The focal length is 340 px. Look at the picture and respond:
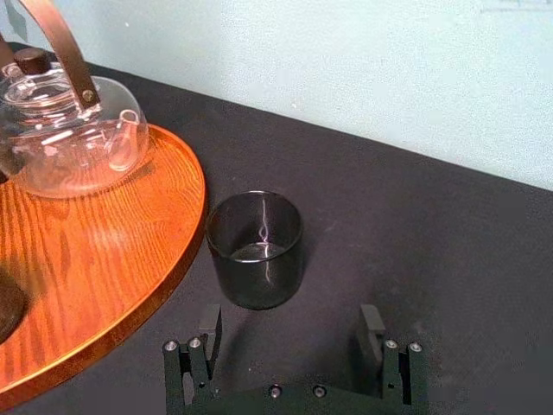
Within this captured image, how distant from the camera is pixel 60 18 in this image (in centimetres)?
25.2

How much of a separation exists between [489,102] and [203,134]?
0.999 ft

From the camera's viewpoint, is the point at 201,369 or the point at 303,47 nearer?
the point at 201,369

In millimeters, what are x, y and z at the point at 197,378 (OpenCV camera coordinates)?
(-34, 69, 142)

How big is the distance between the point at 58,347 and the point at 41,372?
3.1cm

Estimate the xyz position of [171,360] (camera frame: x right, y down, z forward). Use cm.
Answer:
(-4.6, 6.3, 14.5)

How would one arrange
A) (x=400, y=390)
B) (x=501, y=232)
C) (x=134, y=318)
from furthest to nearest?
(x=501, y=232) → (x=134, y=318) → (x=400, y=390)

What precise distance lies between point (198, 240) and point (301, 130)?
20.0cm

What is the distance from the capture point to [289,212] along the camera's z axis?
24.4 cm

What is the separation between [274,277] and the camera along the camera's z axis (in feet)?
0.715

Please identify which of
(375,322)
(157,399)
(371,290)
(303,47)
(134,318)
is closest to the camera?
(375,322)

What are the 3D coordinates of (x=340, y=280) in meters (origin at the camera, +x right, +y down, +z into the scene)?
(0.047, 0.051, 0.258)

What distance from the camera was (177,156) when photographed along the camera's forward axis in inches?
14.95

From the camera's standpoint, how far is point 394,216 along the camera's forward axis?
0.302m

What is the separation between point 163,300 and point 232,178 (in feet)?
0.483

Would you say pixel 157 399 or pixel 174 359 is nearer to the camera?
pixel 174 359

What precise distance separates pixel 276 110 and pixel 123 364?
1.129 ft

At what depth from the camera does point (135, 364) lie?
0.716ft

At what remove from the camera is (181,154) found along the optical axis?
381mm

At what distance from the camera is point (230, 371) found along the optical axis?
0.213 meters

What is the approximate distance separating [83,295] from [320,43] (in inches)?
12.95

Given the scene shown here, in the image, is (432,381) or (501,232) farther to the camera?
(501,232)

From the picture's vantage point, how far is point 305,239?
0.288 meters
